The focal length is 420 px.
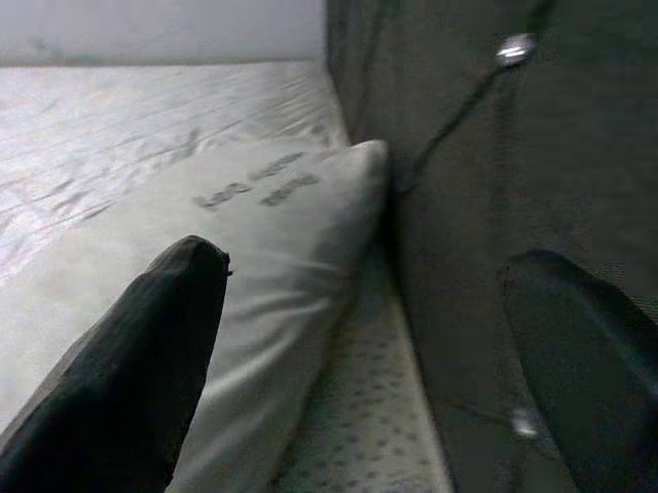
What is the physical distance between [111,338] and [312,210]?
1.327 feet

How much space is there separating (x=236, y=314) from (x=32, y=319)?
0.515ft

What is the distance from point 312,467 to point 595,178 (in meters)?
0.343

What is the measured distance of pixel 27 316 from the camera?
1.088ft

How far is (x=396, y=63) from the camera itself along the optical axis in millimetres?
505

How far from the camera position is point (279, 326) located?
0.360m

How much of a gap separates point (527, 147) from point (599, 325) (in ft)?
0.641

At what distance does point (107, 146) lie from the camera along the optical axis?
0.899 metres

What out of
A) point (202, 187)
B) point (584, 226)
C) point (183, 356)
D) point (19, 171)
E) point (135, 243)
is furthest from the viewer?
point (19, 171)

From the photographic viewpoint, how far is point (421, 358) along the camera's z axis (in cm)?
46.2

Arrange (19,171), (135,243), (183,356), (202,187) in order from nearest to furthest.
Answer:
(183,356), (135,243), (202,187), (19,171)

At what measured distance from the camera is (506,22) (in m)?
0.258

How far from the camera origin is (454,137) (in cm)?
34.0

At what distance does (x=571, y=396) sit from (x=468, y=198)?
260 mm

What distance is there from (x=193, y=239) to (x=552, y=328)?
0.075m

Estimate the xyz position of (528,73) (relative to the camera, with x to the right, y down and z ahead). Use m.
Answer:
(0.112, -0.095, 0.237)

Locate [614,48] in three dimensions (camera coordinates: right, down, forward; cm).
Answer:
(11.9, -8.1, 17.7)

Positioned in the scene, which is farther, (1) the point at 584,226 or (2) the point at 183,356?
(1) the point at 584,226

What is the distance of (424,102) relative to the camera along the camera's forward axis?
0.413m

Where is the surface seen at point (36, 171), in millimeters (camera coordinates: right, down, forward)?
(-575, -139, 821)

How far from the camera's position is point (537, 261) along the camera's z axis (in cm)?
9.0

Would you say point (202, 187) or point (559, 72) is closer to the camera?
point (559, 72)

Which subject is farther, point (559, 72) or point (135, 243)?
point (135, 243)
